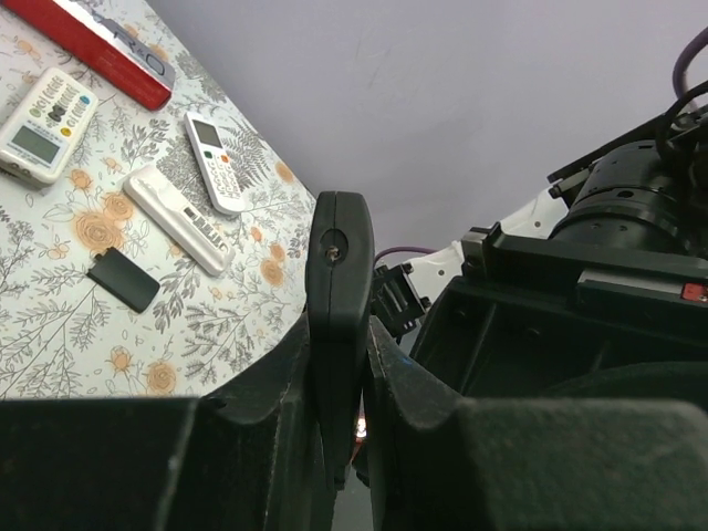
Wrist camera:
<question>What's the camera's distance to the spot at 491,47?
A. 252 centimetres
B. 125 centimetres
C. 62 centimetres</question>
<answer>C.</answer>
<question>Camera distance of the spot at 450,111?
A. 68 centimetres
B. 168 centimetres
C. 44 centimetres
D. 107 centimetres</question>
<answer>A.</answer>
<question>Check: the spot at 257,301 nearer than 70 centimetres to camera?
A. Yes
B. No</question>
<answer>A.</answer>
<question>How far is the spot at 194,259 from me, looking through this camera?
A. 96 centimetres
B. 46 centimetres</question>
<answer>B.</answer>
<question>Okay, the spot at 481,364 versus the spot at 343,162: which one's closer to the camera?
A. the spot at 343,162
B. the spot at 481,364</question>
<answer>B.</answer>
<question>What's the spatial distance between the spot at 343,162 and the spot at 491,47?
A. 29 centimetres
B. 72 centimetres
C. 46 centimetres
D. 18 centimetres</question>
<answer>A.</answer>
